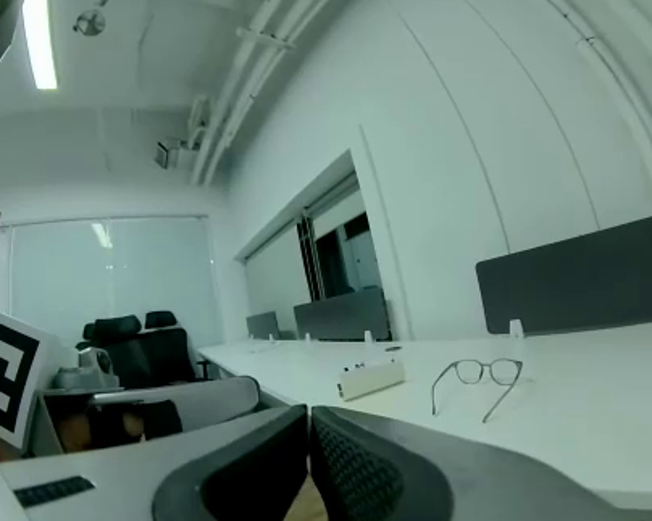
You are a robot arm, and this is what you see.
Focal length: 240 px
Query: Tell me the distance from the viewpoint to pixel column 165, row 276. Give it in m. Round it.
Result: 2.49 meters
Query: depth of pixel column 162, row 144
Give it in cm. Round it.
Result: 251 centimeters
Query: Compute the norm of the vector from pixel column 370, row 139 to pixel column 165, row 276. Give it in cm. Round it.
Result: 257 centimeters
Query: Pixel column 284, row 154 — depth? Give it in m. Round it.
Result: 1.93 meters
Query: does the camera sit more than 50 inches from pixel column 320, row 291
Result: yes
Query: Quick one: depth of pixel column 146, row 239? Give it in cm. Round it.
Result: 245 centimeters
